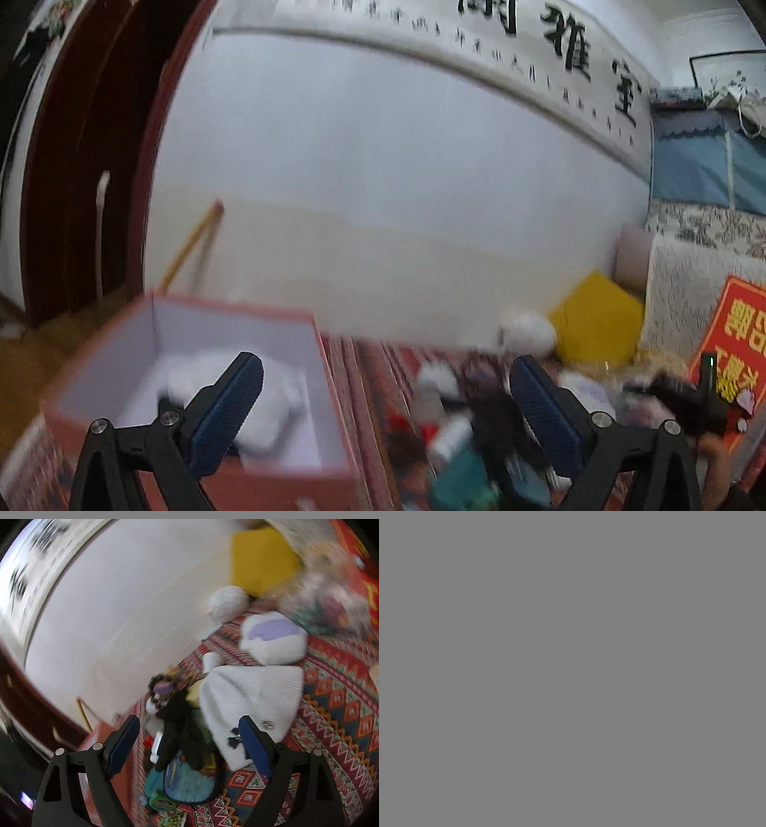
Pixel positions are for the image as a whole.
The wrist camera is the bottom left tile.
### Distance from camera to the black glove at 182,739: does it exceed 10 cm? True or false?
true

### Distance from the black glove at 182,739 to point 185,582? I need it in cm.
~58.0 cm

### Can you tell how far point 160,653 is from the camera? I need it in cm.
~63.2 cm

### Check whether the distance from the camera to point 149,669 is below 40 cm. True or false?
false

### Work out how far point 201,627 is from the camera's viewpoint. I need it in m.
~0.614 m

